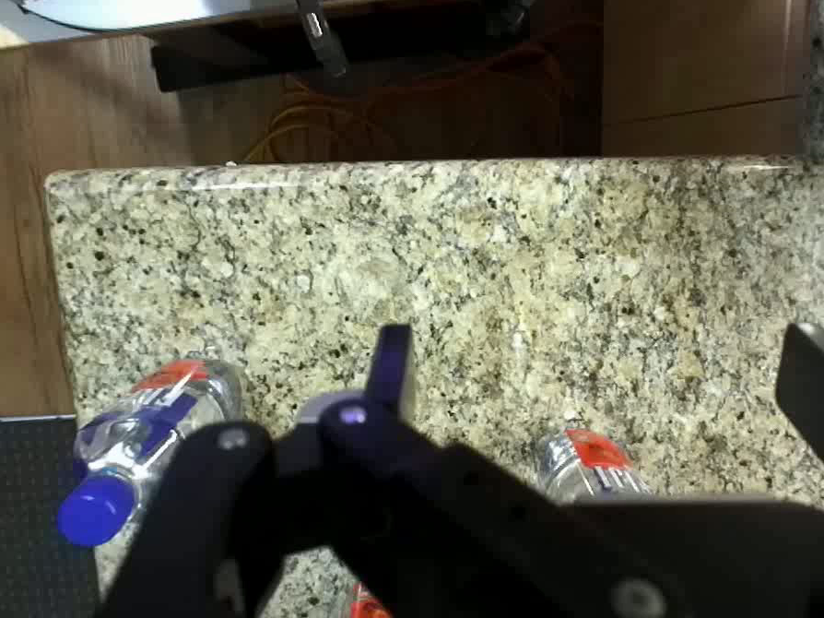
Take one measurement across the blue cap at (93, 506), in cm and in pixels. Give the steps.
Physical size ≈ 2.9 cm
Opposite edges: (75, 488), (118, 531)
Size in pixels = √((118 - 75)² + (531 - 488)²) = 61 px
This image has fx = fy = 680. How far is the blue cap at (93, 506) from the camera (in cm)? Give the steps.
Distance = focal length × physical size / size in pixels = 680 × 2.9 / 61 = 32.3 cm
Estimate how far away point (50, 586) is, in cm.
144.1
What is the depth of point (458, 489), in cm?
9.1
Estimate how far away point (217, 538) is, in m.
0.088
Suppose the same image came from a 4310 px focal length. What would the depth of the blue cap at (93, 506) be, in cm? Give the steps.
Distance = focal length × physical size / size in pixels = 4310 × 2.9 / 61 = 204.9 cm
